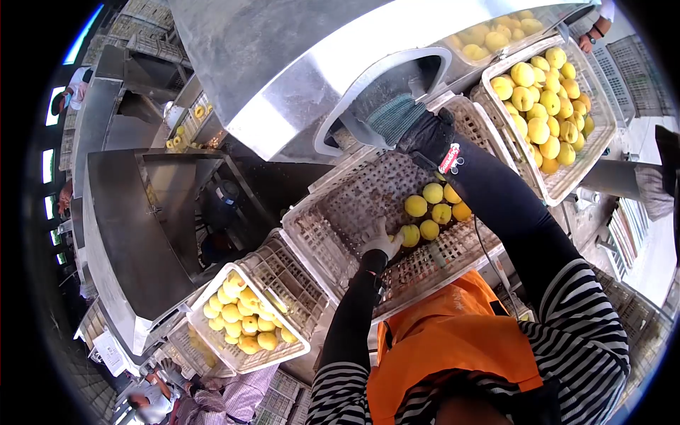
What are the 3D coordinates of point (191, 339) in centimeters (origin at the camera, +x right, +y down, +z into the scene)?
(-103.0, 73.2, 87.2)

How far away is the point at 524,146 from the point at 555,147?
0.174m

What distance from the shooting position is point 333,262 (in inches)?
23.65

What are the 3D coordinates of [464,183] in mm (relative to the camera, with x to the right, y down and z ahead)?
(122, -41, 232)

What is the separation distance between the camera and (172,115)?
85.8 centimetres

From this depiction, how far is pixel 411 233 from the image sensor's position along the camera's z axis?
0.670m

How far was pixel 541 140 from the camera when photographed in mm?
390

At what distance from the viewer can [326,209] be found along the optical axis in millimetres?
743

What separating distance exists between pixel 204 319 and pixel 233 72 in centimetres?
102.0

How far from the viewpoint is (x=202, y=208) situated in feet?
3.266

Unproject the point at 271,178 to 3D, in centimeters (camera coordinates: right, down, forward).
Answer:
(-66.6, -30.2, 152.6)

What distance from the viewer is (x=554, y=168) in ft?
1.437

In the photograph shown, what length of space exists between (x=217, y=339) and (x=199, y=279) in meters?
0.458

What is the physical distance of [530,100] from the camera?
379 mm

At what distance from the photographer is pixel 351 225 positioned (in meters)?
0.740

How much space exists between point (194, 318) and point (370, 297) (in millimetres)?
835
